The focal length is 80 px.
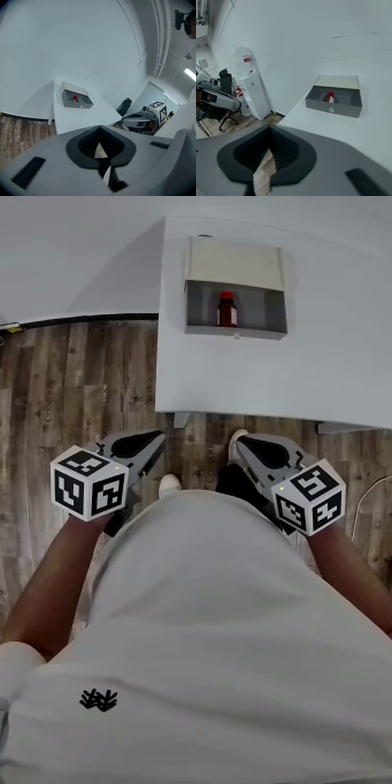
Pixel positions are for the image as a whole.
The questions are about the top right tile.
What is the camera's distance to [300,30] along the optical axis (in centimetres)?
52.7

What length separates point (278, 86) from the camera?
0.992 m

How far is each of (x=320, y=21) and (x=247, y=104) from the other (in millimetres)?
1494

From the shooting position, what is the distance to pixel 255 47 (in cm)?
81.4

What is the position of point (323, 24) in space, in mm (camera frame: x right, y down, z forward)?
(243, -481, 439)

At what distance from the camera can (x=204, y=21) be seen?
682mm

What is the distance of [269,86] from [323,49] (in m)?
0.822

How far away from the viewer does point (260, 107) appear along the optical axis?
1.219 m

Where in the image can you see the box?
(333, 108)

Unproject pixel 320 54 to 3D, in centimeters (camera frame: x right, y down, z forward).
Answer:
(21.4, -32.2, 58.1)

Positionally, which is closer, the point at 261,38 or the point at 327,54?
the point at 327,54

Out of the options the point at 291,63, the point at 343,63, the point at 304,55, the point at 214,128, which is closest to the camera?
the point at 343,63

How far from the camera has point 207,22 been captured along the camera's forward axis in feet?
2.526

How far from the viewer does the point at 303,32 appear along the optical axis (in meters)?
0.522

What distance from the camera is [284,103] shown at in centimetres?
112.2

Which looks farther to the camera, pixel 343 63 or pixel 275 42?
pixel 275 42

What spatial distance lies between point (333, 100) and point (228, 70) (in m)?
2.587

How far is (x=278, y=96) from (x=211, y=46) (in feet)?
12.044
